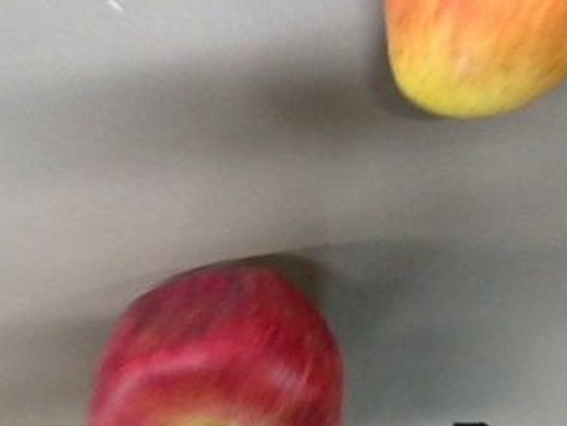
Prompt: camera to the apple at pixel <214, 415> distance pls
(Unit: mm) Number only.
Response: 175

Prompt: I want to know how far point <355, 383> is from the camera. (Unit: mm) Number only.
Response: 241

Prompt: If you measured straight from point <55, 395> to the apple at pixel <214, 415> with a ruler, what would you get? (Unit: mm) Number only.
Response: 91

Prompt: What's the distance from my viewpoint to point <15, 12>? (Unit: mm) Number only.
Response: 198

